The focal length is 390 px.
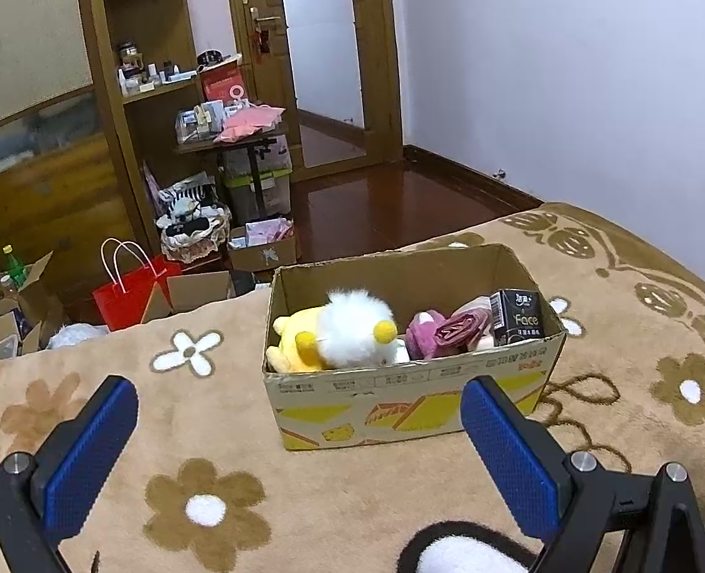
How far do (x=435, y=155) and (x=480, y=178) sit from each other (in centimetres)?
36.2

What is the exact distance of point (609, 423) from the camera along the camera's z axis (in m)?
0.31

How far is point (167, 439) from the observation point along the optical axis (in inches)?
13.22

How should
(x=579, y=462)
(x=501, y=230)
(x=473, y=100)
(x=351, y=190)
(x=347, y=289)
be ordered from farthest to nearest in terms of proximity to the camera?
1. (x=351, y=190)
2. (x=473, y=100)
3. (x=501, y=230)
4. (x=347, y=289)
5. (x=579, y=462)

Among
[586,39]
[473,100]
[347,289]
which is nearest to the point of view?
[347,289]

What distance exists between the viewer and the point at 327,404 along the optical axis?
0.949 feet

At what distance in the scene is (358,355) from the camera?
10.36 inches

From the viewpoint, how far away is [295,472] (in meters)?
0.32

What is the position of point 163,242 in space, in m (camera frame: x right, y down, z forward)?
(-0.649, -0.151, 1.220)

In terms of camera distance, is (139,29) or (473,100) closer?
(139,29)

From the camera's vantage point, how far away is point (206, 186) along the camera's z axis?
1395 mm

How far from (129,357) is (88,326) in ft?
1.93

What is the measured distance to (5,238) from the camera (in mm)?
1013

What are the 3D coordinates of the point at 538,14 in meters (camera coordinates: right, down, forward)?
(0.789, -1.049, 1.128)

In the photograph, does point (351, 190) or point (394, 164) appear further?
point (394, 164)

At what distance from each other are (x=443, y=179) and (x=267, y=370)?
2.03 m

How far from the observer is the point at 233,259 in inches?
50.76

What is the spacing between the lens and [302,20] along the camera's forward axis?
166.5 centimetres

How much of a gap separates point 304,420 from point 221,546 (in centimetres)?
13.1

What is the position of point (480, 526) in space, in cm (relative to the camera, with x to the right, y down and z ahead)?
(11.0, 19.2, 25.8)

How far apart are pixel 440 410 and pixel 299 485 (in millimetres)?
136

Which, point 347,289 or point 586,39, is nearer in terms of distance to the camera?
point 347,289

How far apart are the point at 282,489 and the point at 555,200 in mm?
1596
